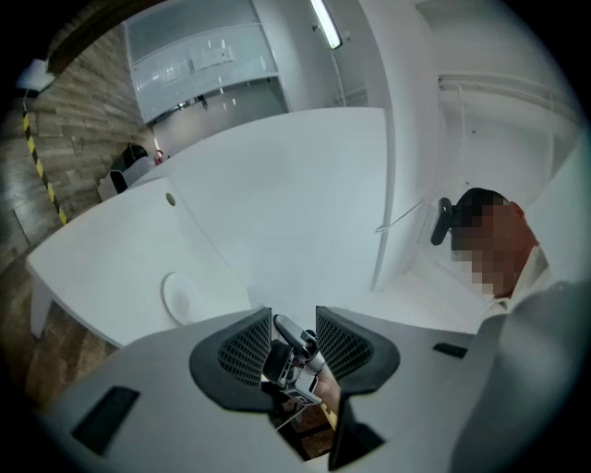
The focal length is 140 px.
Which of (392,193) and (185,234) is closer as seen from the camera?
(185,234)

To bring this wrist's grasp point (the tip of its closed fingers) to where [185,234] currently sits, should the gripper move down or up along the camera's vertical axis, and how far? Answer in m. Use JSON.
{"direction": "up", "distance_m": 0.064}

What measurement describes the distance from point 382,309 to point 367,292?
41.1 cm

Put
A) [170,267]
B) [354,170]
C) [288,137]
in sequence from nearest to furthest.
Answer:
[170,267], [288,137], [354,170]

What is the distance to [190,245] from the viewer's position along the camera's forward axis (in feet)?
1.655

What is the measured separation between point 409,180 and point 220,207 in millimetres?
1682

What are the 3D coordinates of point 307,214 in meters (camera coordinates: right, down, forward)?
(0.072, -0.143, 0.901)

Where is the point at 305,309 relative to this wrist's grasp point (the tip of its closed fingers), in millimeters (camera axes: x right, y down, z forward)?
(97, 784, 1371)

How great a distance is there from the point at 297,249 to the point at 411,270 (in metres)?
2.598

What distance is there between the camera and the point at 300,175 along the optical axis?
0.759m

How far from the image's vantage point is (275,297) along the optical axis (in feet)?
3.841

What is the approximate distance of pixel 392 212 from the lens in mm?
1224

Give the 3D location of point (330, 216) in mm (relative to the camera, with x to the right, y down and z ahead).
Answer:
(248, -146, 988)

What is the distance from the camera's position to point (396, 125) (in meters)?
0.778

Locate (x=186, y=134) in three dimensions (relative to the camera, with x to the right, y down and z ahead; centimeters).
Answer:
(-197.4, -185.8, 179.7)

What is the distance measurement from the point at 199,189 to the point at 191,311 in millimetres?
543

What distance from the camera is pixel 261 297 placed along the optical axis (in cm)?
110.1

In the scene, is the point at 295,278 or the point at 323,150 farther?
the point at 295,278

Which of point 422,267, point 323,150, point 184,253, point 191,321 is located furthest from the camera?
point 422,267

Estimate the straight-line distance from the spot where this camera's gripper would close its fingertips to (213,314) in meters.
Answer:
0.498

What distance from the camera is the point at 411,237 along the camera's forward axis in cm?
174.4

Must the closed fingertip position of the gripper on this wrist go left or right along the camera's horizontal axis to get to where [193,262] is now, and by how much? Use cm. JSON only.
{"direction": "left", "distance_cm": 40.7}

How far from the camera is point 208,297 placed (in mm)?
450

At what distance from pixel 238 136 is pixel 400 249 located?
2.227 meters

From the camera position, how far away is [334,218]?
1016 millimetres

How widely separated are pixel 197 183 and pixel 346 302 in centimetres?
218.3

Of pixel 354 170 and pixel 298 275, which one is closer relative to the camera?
pixel 354 170
